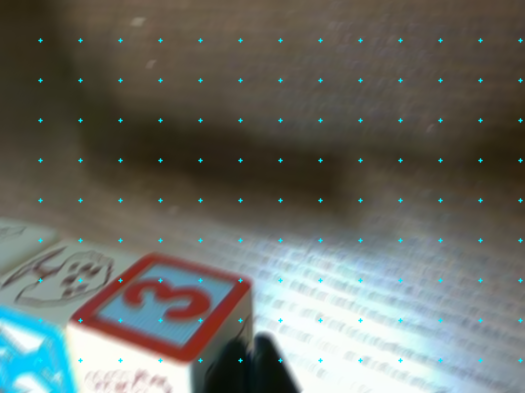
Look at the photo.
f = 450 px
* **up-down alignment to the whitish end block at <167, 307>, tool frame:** Up by 1.0 centimeters
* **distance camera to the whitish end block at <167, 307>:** 9.9 centimeters
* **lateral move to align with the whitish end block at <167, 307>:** Left by 1.5 centimeters
